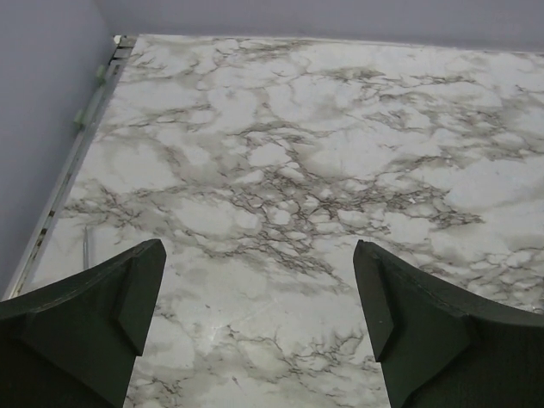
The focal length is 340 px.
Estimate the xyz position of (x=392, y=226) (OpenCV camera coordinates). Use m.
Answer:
(0.150, 0.029, 0.420)

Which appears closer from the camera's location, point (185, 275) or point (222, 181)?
point (185, 275)

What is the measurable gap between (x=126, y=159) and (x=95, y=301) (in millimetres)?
424

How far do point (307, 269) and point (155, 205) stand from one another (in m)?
0.215

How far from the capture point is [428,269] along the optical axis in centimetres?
39.3

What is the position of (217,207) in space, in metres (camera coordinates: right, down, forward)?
(-0.071, 0.004, 0.440)

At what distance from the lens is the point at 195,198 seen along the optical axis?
44.7 centimetres

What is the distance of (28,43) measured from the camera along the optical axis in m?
0.451

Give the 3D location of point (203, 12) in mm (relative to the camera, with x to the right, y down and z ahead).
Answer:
(-118, -330, 581)

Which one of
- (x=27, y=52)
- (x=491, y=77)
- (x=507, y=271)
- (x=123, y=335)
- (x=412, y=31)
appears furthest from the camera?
(x=412, y=31)

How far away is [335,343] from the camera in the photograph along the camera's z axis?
359 millimetres

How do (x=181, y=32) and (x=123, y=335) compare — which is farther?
(x=181, y=32)

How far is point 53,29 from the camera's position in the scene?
492 mm

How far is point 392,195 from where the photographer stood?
0.440m

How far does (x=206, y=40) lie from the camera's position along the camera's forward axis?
0.598 metres

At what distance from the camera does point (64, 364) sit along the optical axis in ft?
0.270

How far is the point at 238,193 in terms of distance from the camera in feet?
1.474

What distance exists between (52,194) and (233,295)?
1.045 feet

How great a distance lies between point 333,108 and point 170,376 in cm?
41.7

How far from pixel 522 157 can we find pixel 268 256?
37.9 centimetres

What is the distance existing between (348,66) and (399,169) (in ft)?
0.685

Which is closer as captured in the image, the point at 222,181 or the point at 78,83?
the point at 222,181

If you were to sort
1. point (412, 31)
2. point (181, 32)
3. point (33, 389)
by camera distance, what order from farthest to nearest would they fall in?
1. point (181, 32)
2. point (412, 31)
3. point (33, 389)
